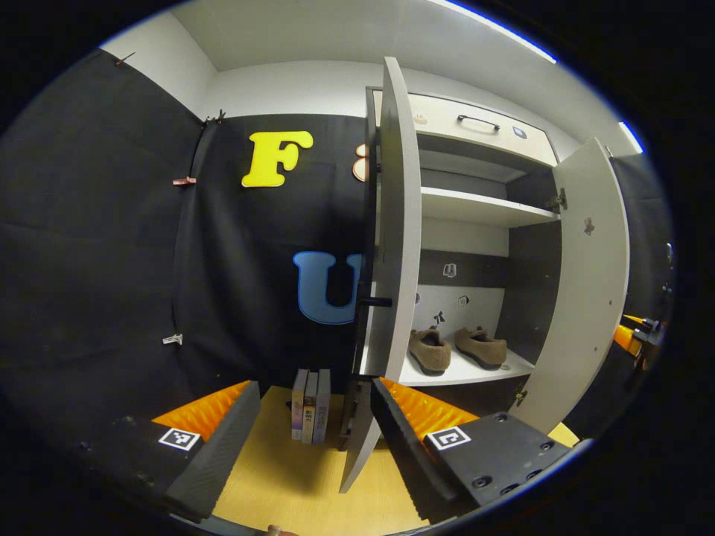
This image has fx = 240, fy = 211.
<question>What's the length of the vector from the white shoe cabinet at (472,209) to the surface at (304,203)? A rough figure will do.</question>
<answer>70cm</answer>
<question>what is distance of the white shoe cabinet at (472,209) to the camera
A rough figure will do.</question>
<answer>57cm</answer>
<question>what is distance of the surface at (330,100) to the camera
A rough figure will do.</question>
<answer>100cm</answer>
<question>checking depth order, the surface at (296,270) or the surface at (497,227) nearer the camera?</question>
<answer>the surface at (497,227)</answer>
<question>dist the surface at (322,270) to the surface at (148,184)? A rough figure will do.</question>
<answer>83cm</answer>
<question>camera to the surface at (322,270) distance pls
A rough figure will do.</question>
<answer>104cm</answer>
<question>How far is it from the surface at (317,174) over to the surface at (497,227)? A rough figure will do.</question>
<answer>79cm</answer>
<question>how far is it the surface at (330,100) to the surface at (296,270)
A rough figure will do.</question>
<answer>108cm</answer>
